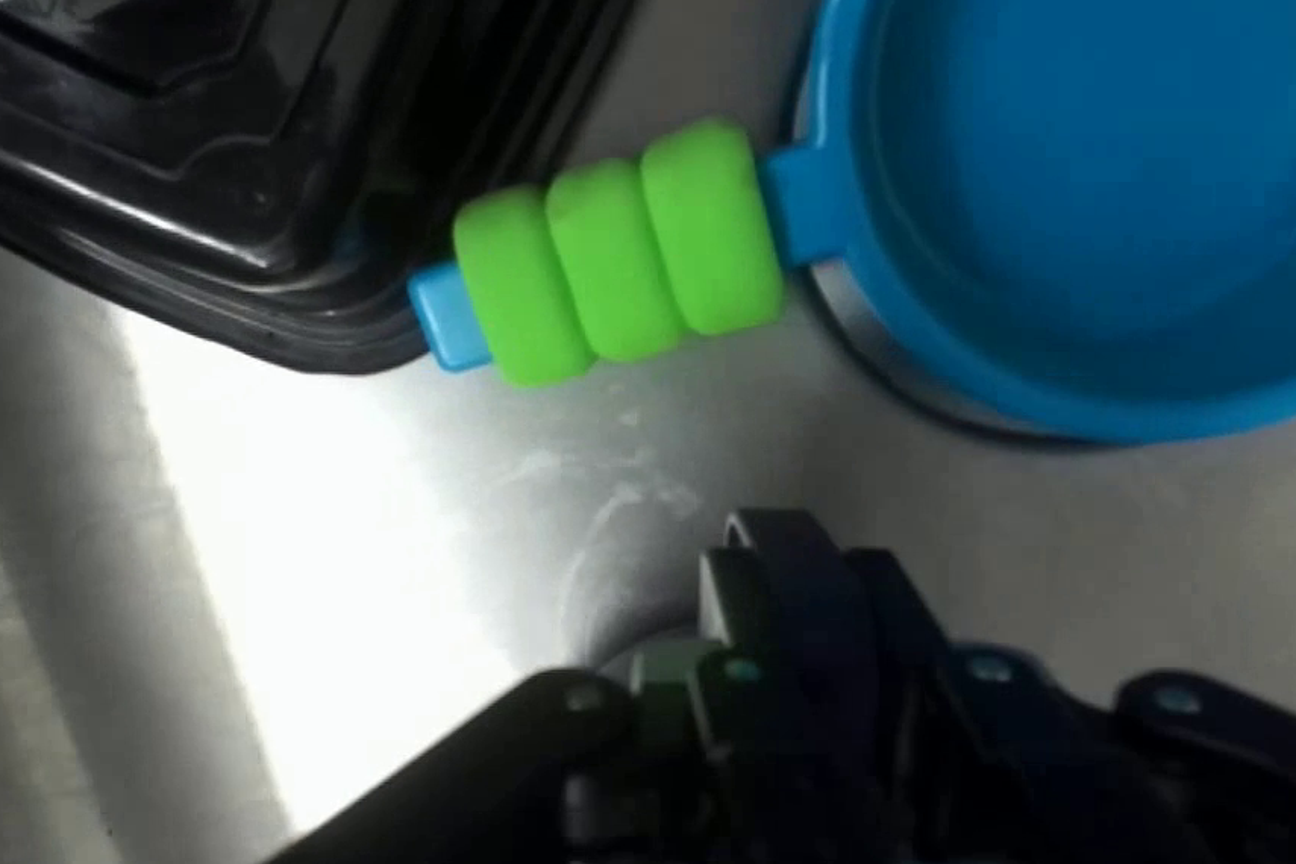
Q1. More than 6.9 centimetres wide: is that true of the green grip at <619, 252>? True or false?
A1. False.

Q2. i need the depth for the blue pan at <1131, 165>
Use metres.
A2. 0.209 metres.

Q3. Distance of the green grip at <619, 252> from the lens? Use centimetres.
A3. 17.9 centimetres.

